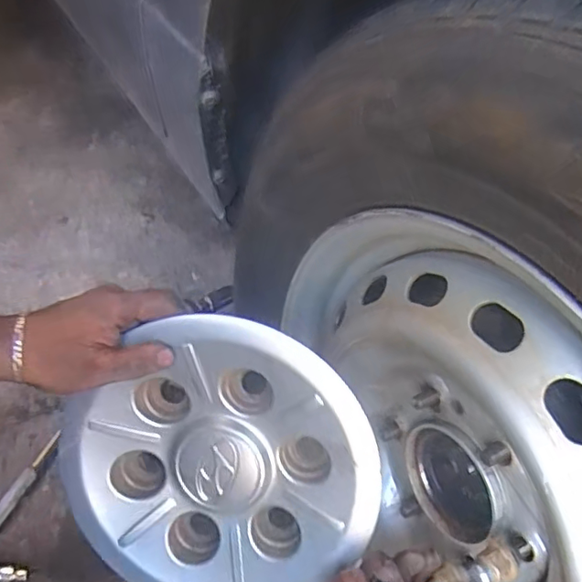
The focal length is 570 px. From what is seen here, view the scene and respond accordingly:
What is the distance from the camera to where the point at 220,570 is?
18.55 inches

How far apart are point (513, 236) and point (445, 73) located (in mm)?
92

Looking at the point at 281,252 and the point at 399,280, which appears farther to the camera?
the point at 281,252

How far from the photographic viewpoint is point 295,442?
1.509ft

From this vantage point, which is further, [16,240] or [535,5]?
[16,240]

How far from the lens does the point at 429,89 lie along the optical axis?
300mm

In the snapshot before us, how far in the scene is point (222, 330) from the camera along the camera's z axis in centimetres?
41.9

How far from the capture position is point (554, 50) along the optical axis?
9.72 inches

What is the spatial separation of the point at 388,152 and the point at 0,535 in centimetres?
73.3

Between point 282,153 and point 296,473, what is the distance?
261 mm

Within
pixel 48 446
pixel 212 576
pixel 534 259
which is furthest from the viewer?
pixel 48 446

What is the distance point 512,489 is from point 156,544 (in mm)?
291

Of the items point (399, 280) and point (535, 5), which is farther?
point (399, 280)

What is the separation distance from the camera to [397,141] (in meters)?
0.33

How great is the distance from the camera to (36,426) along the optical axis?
2.947 ft

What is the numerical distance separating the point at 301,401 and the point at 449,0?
0.919ft

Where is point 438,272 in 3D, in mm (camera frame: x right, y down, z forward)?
(103, -13, 388)

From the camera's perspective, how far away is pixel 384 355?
1.434ft

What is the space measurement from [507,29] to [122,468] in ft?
1.36

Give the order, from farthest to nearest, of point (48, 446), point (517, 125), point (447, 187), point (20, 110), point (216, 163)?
point (20, 110) > point (48, 446) > point (216, 163) > point (447, 187) > point (517, 125)

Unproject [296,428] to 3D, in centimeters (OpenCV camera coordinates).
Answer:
(0.4, 10.6, 43.5)

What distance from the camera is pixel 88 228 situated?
50.02 inches

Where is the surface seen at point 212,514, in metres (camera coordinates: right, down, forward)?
(-0.063, 0.182, 0.465)
